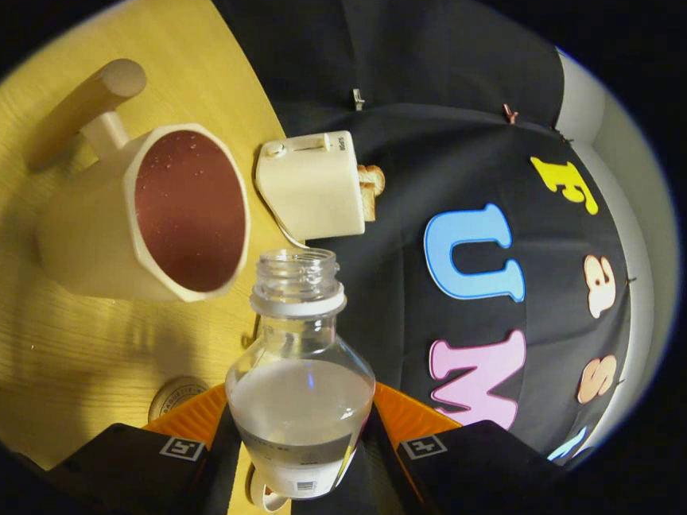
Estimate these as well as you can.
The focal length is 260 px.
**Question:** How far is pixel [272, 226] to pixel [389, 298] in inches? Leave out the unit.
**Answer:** 14

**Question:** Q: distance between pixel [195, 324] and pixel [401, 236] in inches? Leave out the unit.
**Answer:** 23

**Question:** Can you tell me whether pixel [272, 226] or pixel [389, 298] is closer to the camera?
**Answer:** pixel [272, 226]

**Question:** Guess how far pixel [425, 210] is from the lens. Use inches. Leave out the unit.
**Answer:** 29

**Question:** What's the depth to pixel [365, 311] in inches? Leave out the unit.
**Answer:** 25

